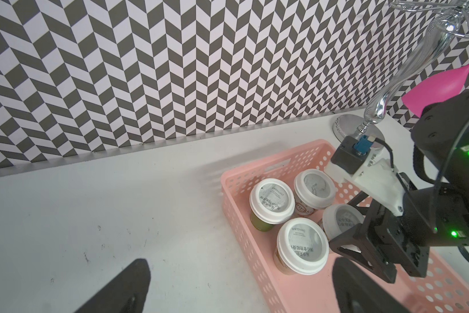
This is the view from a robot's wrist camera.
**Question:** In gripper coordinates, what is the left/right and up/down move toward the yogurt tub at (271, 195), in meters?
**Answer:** Shift 0.069 m to the right and 0.117 m down.

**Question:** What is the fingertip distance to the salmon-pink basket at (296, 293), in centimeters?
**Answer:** The salmon-pink basket at (296, 293) is 27.7 cm away.

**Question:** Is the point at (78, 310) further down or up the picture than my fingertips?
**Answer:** The point at (78, 310) is further down in the picture.

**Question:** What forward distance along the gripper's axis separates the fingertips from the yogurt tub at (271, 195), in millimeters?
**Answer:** About 193 mm, forward only.

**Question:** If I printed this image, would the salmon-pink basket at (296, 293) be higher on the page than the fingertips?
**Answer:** No.

